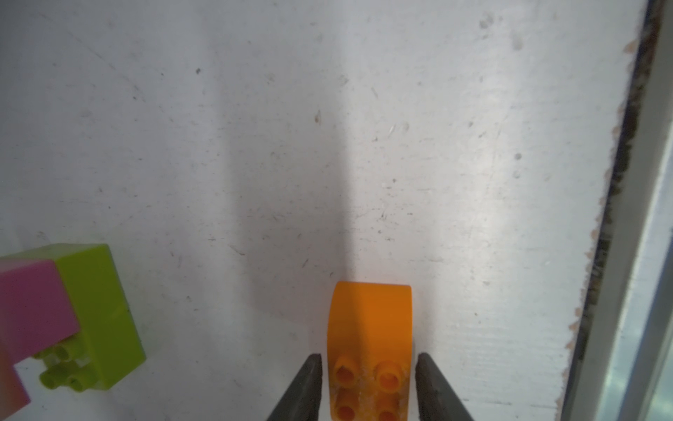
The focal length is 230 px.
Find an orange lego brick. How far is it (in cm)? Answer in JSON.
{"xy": [369, 327], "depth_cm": 8.1}
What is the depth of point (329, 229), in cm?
9.4
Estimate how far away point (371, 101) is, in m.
0.08
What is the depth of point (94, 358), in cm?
10.6
